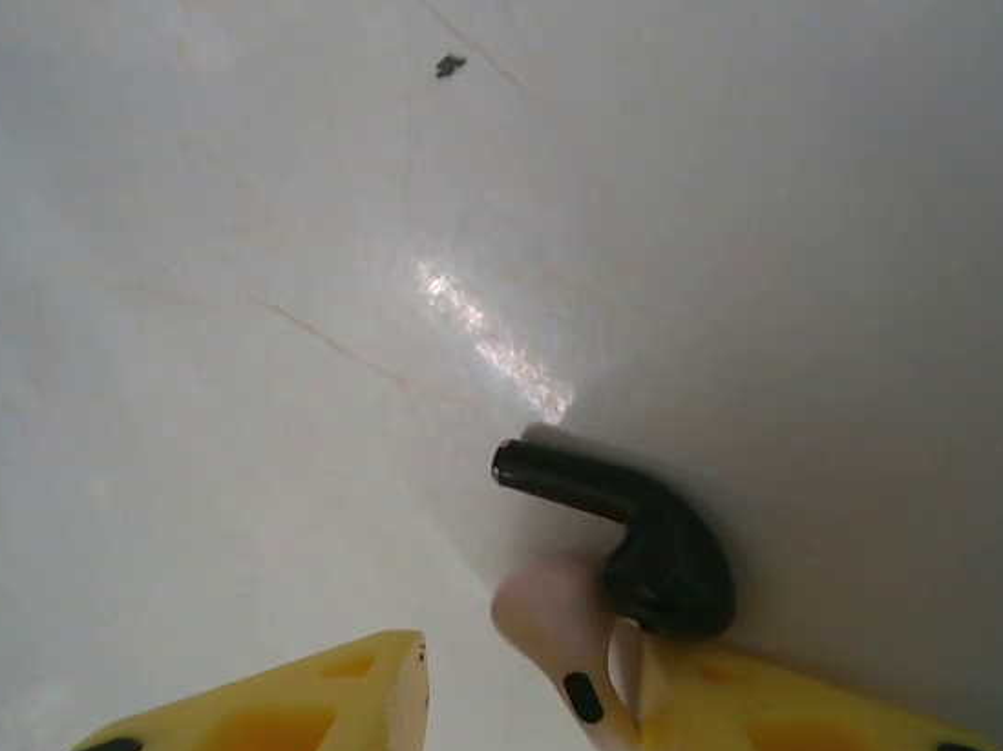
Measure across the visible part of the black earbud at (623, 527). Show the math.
Physical size ≈ 2.8 cm
Opposite edges: (552, 448), (720, 634)
Apparent size = √((720 - 552)² + (634 - 448)²) = 251 px
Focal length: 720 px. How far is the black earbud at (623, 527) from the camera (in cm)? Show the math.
Depth = focal length × physical size / apparent size = 720 × 2.8 / 251 = 8.0 cm
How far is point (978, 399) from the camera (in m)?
0.065
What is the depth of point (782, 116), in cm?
6.5
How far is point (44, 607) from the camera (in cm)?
18.0
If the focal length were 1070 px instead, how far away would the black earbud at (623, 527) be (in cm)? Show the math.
Depth = focal length × physical size / apparent size = 1070 × 2.8 / 251 = 11.9 cm
